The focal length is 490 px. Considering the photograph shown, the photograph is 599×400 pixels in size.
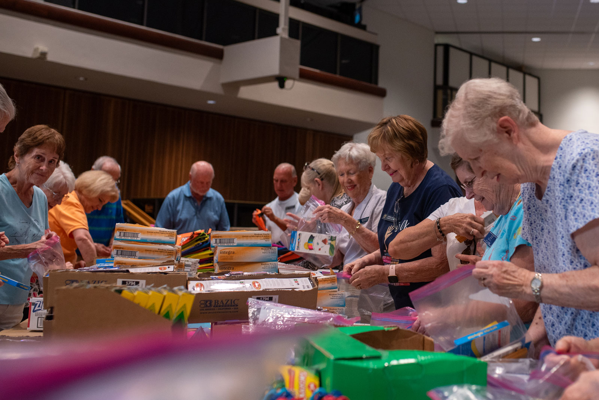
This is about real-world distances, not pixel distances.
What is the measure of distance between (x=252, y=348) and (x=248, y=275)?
0.97 metres

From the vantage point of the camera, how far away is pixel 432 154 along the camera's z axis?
459 inches

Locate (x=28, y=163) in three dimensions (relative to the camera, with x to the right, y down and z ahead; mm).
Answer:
(-1342, -181, 2424)

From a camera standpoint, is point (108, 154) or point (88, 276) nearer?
point (88, 276)

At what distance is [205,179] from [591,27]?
927cm

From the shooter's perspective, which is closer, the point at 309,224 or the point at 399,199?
the point at 399,199

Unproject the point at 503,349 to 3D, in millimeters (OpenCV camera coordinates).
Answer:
(485, 354, 1163)

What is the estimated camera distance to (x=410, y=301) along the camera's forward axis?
7.18 ft

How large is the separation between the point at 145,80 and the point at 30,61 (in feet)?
4.82

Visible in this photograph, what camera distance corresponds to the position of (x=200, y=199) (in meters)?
5.36

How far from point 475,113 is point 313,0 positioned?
9.72 meters

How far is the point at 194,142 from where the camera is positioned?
9148 mm

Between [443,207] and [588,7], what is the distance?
9449mm

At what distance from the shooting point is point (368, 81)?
994 cm

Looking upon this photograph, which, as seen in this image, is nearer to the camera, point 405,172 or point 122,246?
point 122,246

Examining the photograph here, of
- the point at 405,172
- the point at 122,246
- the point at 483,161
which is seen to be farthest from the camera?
the point at 405,172

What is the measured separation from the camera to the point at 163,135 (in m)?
8.76

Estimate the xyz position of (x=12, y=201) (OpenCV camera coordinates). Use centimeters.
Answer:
(-141, 1, 241)

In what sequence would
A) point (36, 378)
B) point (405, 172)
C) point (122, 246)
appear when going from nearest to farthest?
1. point (36, 378)
2. point (122, 246)
3. point (405, 172)

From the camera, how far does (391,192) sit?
8.23 ft

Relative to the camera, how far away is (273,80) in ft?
23.4

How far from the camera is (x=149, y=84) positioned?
7359 millimetres

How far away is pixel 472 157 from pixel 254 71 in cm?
616
